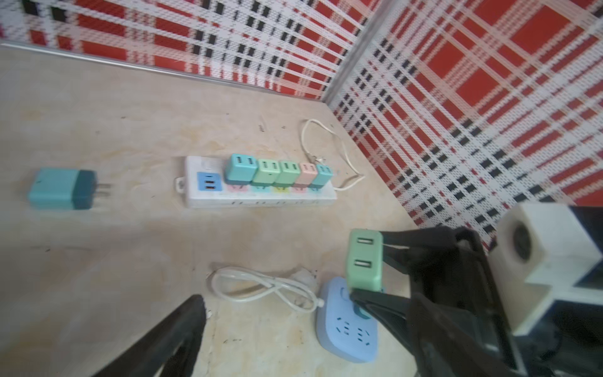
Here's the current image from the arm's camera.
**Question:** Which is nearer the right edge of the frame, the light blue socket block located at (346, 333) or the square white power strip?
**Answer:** The light blue socket block

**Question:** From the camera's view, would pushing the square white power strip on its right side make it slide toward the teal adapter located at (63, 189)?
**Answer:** Yes

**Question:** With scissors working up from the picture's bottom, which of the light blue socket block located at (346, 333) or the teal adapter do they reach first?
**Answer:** The light blue socket block

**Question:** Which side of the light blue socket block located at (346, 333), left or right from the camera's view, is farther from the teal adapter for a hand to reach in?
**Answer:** Right

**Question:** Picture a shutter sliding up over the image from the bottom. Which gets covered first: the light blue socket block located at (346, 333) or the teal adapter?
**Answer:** The light blue socket block

